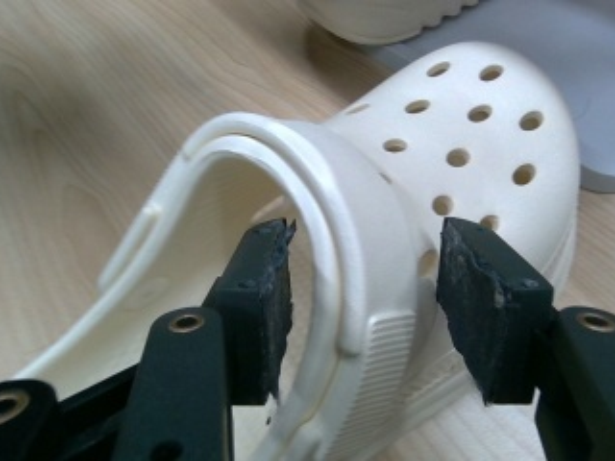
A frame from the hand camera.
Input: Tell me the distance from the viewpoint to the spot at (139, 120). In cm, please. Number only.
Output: 26.3
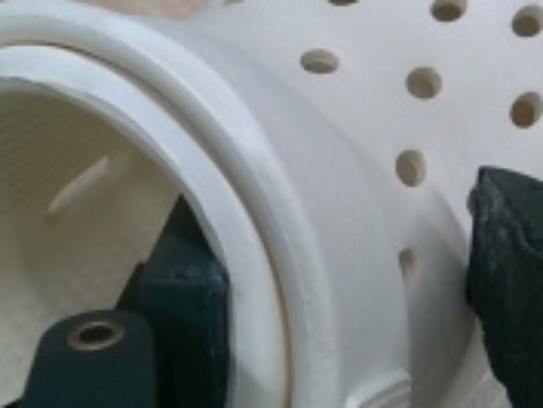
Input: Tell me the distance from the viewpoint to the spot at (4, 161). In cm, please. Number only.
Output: 10.6
